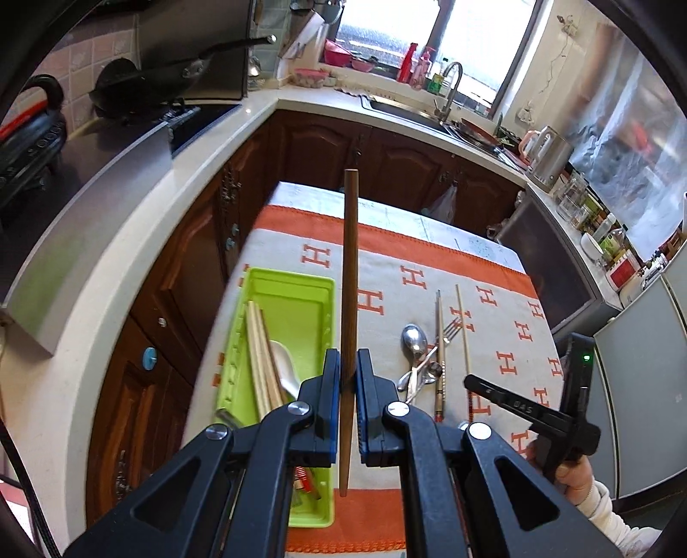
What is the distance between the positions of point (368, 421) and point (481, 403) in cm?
36.2

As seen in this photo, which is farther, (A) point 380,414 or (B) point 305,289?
(B) point 305,289

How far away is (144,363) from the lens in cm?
30.6

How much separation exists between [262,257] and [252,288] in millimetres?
74

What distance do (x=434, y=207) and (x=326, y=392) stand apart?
1.108 meters

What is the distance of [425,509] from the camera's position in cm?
4.2

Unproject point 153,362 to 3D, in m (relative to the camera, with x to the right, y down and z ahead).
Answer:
(-0.297, 0.111, 0.328)

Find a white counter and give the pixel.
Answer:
(142, 240)

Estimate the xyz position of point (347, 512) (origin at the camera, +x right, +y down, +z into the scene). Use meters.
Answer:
(0.006, 0.248, 0.219)

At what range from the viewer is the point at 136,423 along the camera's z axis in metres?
0.279

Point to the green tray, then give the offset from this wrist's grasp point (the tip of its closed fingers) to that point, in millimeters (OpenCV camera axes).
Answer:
[296, 287], offset (-62, -40, 229)

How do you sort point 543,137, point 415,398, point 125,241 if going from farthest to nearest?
point 543,137 → point 415,398 → point 125,241

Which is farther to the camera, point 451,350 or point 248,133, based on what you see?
point 248,133

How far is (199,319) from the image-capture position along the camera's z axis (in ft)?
1.835

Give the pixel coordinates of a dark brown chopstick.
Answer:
(350, 274)

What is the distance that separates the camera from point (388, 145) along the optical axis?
858mm

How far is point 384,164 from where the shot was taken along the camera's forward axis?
36.25 inches

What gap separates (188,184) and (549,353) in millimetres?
769

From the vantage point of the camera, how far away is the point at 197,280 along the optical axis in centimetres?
51.7

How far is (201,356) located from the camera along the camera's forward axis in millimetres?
591

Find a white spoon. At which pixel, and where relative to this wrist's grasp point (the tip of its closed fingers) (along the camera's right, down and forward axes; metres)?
[284, 365], offset (-0.069, 0.053, 0.170)
